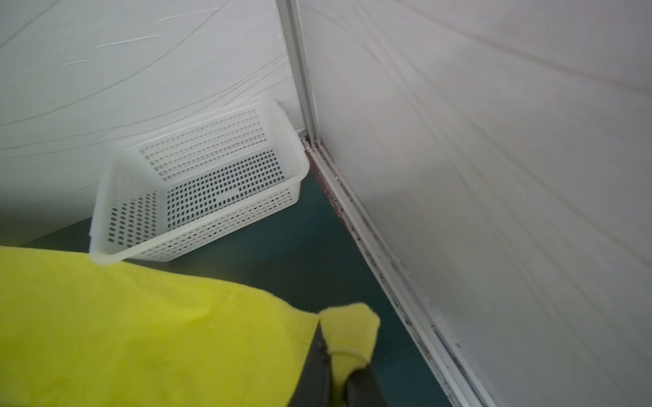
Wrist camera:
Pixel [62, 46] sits 35 cm from the camera.
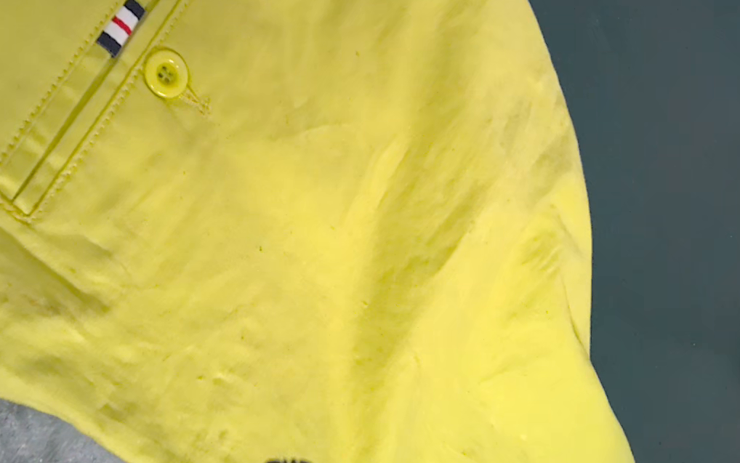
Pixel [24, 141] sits 14 cm from the camera.
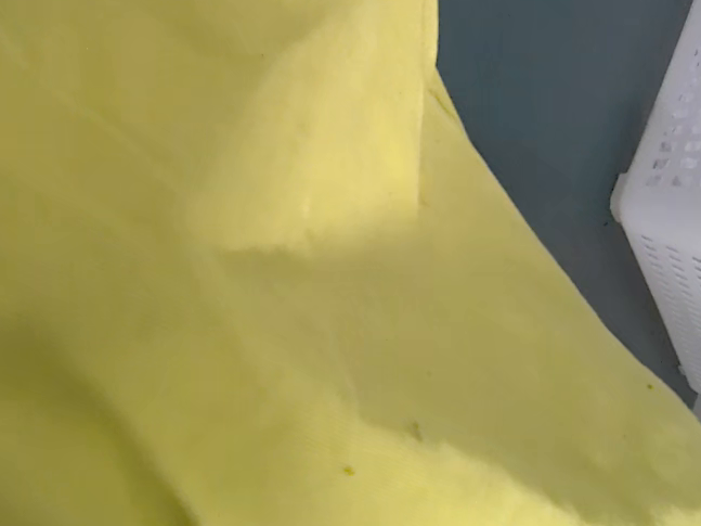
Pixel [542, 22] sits 36 cm from the camera.
